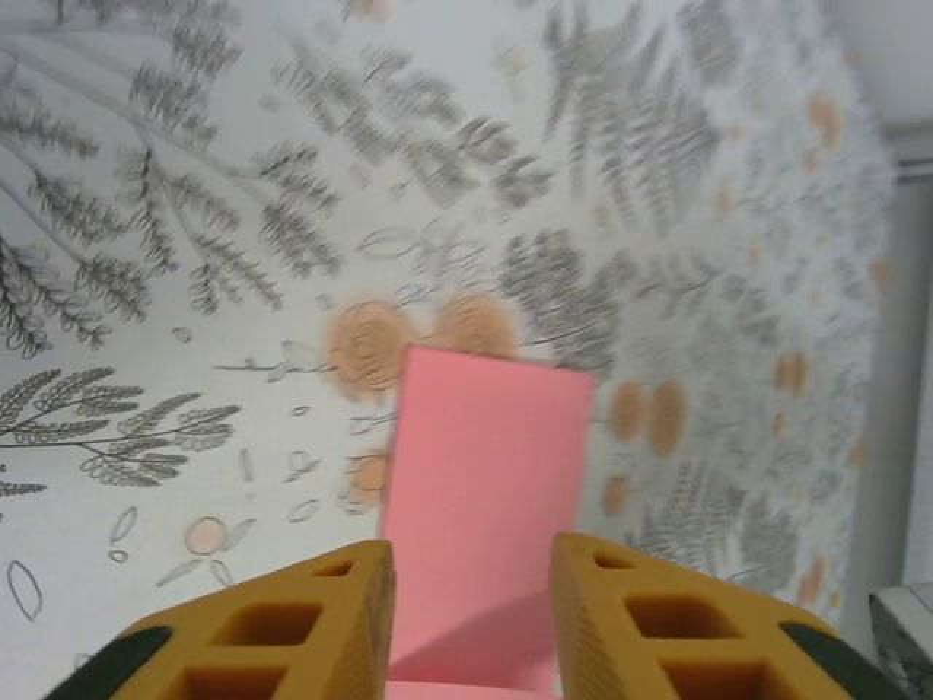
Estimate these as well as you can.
To line the gripper up with the drawn rose @ (368,339), it should move 3.0 centimetres to the left and 0.3 centimetres up.
The gap between the jaw tips and the pink paper @ (490,436) is about 11.1 centimetres.
The gripper's remaining advance to be level with the drawn rose @ (368,339) is 8.2 centimetres.
